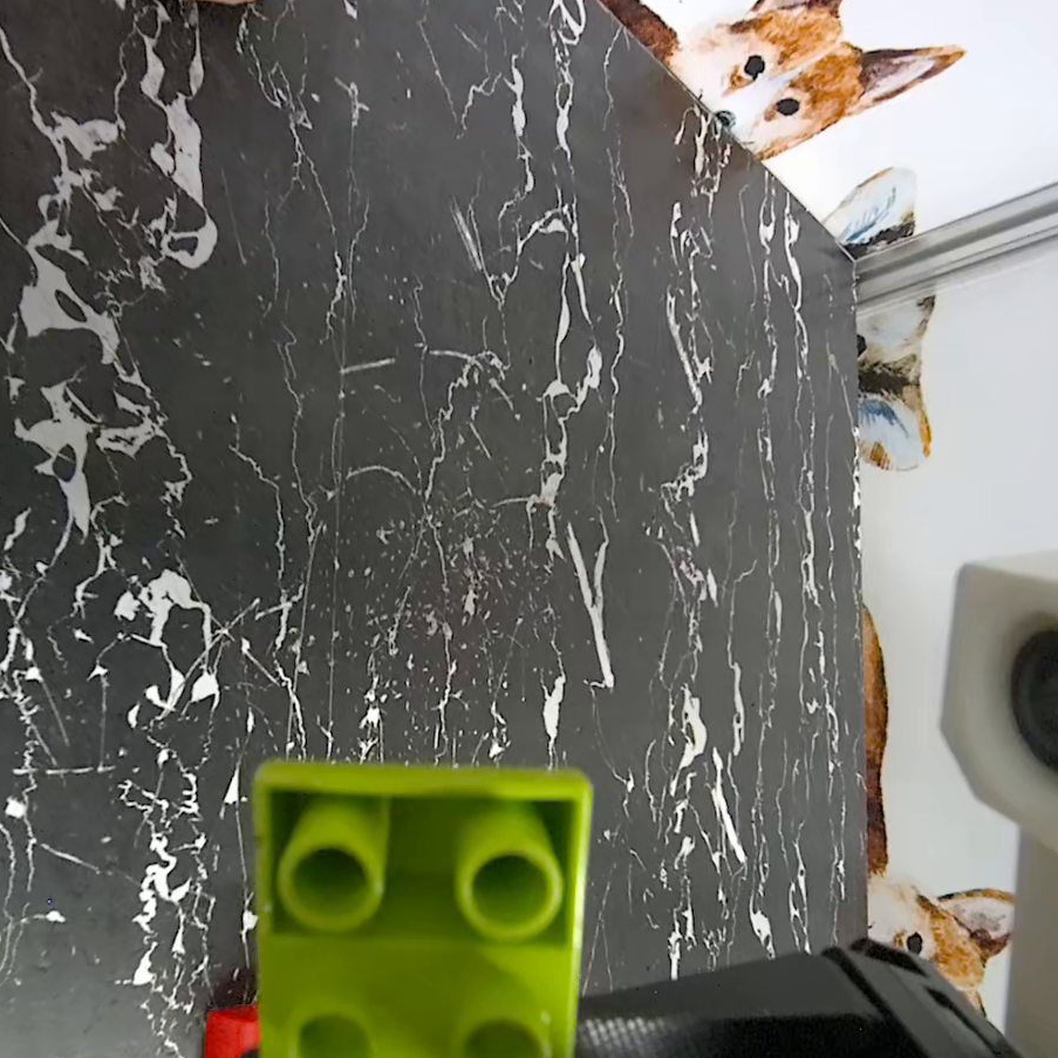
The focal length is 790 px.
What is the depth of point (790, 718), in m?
0.533
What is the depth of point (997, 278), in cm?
65.3
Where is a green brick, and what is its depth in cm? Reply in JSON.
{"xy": [417, 992], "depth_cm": 8.0}
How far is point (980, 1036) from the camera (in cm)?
12.3
